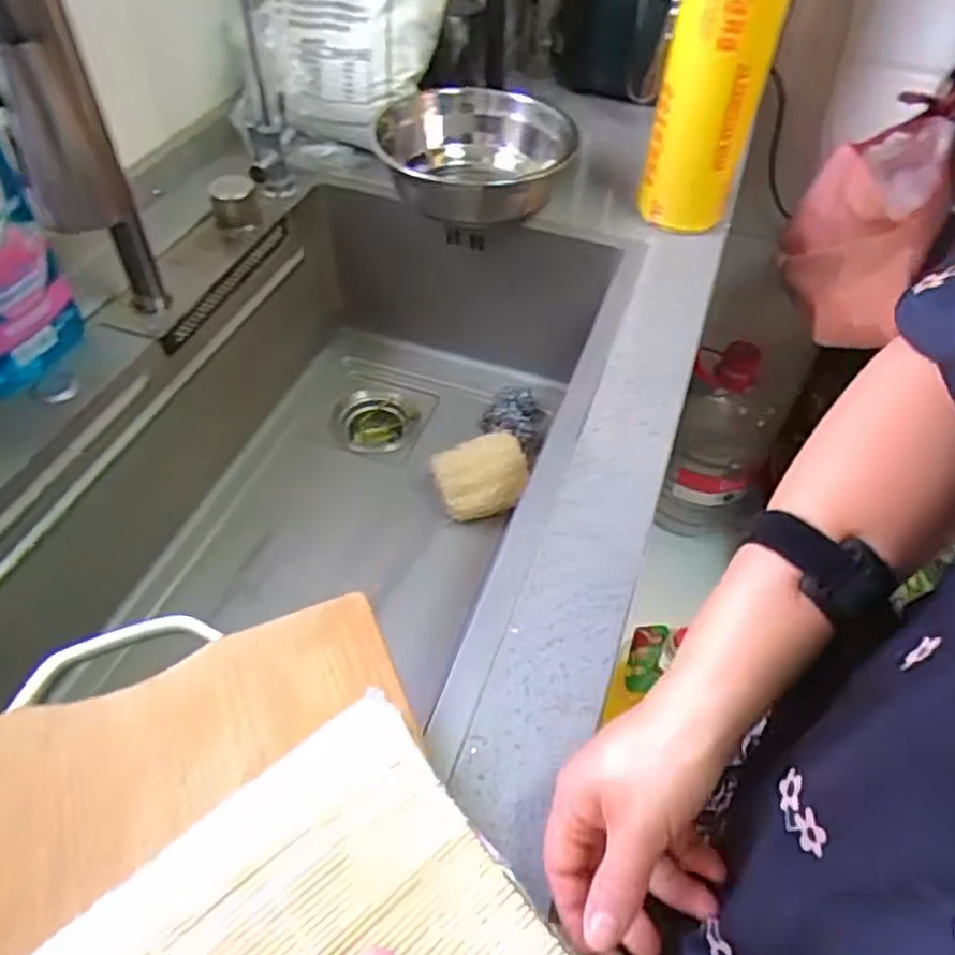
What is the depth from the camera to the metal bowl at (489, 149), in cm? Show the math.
Edge pixels: (374, 147), (579, 147)
Actual size across the line of sight ≈ 21.9 cm
Size in pixels = 579 - 374 = 205 px
Focal length ≈ 720 px
Distance from the camera = focal length × actual size / size in pixels = 720 × 21.9 / 205 = 76.9 cm
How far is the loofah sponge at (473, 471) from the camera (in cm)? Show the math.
Edge pixels: (439, 496), (527, 460)
Actual size across the line of sight ≈ 9.8 cm
Size in pixels = √((527 - 439)² + (496 - 460)²) = 95 px
Distance from the camera = focal length × actual size / size in pixels = 720 × 9.8 / 95 = 74.3 cm
